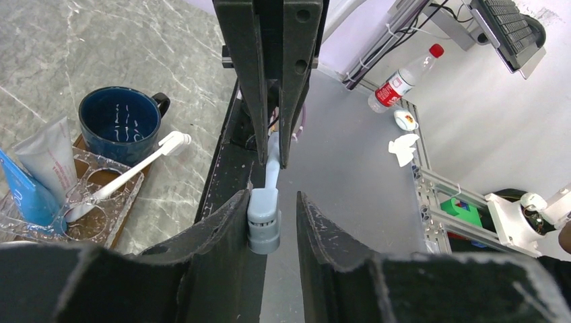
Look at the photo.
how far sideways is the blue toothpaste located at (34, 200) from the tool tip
Close to 20 centimetres left.

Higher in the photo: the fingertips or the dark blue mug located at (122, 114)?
The dark blue mug located at (122, 114) is higher in the photo.

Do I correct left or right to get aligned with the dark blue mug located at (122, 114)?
It's left for the dark blue mug located at (122, 114).

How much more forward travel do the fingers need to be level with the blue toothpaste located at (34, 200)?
That'd be 4 centimetres.

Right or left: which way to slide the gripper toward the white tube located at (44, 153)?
Going by the photo, left.

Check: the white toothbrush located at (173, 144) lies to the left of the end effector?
yes

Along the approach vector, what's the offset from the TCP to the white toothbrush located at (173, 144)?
12 centimetres forward.

